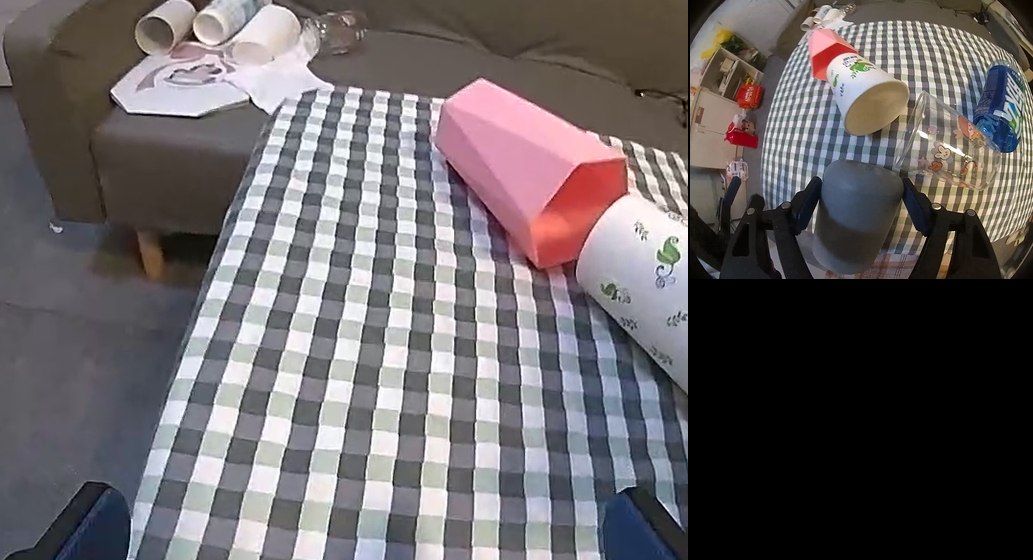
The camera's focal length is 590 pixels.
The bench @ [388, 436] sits 197 mm from the camera.
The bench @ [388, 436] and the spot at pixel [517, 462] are 47 mm apart.
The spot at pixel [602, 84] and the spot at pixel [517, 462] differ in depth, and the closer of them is the spot at pixel [517, 462].
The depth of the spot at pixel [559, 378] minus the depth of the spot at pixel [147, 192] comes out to -546 mm.
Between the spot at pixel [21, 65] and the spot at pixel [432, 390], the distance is 681 mm.
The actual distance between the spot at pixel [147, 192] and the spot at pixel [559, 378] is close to 671 mm.
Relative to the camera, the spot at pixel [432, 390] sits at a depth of 214 mm.
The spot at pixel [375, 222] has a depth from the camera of 280 mm.
